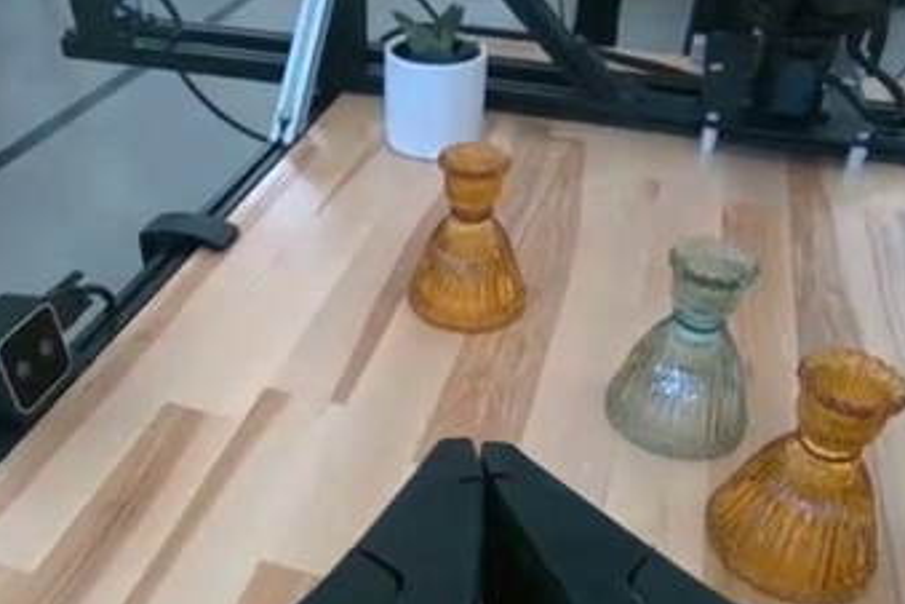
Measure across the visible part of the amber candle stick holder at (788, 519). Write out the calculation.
True span ≈ 9.9 cm
Edges: (780, 596), (828, 350)
Span in pixels = √((828 - 780)² + (596 - 350)²) = 251 px
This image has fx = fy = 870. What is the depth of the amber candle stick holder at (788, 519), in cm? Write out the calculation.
Depth = focal length × true span / span in pixels = 870 × 9.9 / 251 = 34.3 cm
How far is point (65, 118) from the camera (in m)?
2.498
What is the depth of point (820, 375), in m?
0.317
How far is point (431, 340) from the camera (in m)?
0.473
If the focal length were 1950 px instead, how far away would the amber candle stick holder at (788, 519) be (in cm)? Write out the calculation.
Depth = focal length × true span / span in pixels = 1950 × 9.9 / 251 = 76.9 cm
